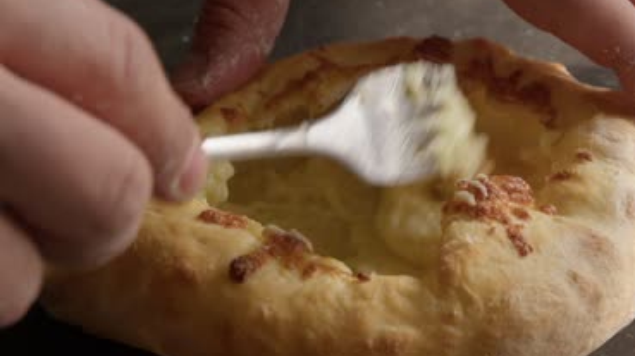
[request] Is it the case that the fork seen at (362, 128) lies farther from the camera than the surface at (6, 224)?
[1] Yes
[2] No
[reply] [1] Yes
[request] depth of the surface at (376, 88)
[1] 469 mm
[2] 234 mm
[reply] [1] 469 mm
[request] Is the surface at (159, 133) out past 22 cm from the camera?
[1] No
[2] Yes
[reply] [2] Yes
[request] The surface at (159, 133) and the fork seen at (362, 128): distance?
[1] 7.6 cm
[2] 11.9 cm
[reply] [2] 11.9 cm
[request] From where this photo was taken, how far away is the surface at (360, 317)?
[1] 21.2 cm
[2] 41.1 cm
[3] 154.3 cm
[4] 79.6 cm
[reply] [2] 41.1 cm
